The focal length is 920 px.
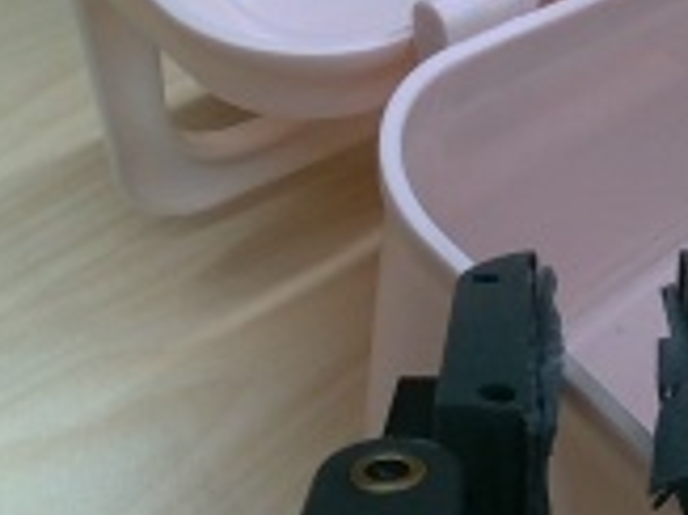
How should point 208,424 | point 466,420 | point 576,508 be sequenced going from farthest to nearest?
point 208,424 → point 576,508 → point 466,420

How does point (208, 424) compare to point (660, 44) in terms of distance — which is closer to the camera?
point (660, 44)

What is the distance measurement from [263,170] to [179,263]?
3.5 cm

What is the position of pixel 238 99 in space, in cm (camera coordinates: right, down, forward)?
(-1.6, -2.6, 15.8)

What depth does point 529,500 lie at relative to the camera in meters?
0.076

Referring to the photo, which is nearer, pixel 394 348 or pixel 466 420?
pixel 466 420

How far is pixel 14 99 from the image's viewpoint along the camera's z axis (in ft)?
0.995

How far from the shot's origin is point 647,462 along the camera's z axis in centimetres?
8.5

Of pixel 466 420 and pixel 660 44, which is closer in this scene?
pixel 466 420

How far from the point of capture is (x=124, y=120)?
0.224 meters

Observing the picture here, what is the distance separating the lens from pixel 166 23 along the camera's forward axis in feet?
0.514

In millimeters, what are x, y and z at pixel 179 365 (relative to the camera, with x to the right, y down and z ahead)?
(-41, 28, 249)

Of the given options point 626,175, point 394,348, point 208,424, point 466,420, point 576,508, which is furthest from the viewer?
point 208,424

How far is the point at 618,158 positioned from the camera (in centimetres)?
20.0

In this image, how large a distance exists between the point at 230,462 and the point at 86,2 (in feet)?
0.358

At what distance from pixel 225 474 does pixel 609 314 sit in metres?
0.114

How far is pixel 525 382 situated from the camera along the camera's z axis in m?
0.078

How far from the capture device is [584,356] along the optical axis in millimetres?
250

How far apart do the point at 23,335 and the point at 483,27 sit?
6.50 inches

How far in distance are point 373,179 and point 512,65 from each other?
0.499 feet

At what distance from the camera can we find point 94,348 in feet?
0.824

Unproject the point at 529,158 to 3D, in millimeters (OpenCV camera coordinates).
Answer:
(36, -19, 173)
